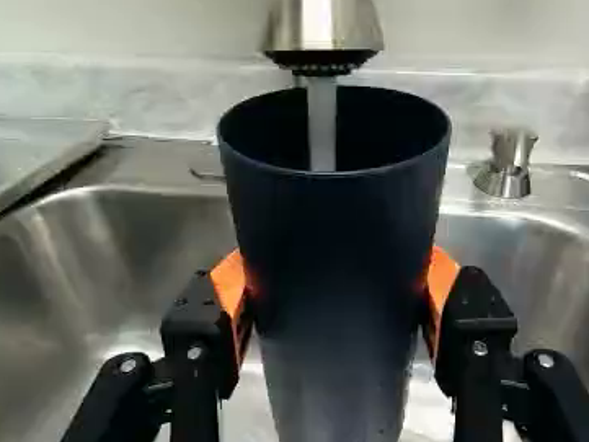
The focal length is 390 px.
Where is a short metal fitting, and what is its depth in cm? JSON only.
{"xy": [508, 163], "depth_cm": 36.5}
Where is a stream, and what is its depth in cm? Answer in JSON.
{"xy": [322, 121], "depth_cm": 16.2}
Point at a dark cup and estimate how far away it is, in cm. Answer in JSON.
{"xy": [335, 284], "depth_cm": 11.5}
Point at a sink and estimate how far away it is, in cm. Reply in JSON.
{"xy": [43, 300], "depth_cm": 38.2}
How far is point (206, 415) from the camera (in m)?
0.105
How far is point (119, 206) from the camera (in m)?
0.402
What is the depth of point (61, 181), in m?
0.402
